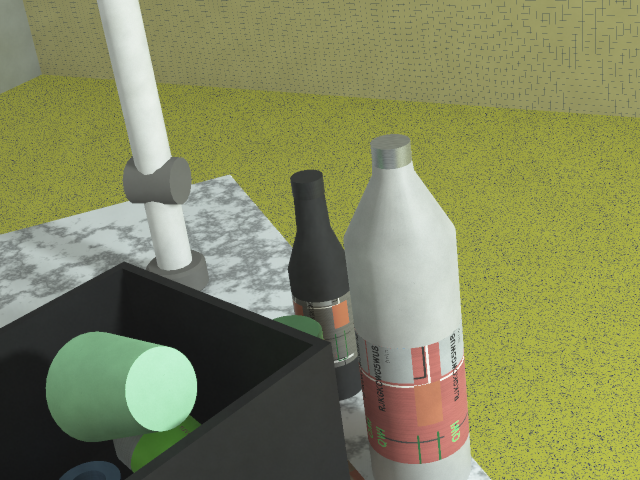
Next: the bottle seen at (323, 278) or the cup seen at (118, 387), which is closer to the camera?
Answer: the cup
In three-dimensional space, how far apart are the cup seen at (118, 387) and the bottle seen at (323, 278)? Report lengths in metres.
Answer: approx. 0.270 m
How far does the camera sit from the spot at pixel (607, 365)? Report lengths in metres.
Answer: approx. 2.251 m
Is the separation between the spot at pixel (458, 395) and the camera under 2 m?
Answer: yes
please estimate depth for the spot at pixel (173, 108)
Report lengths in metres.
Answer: approx. 4.221 m
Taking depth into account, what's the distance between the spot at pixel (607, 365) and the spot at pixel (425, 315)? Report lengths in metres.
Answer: approx. 1.605 m
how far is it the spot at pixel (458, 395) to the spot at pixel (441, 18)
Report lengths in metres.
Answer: approx. 3.068 m
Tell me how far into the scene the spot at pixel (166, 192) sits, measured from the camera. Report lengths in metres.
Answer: approx. 1.142 m
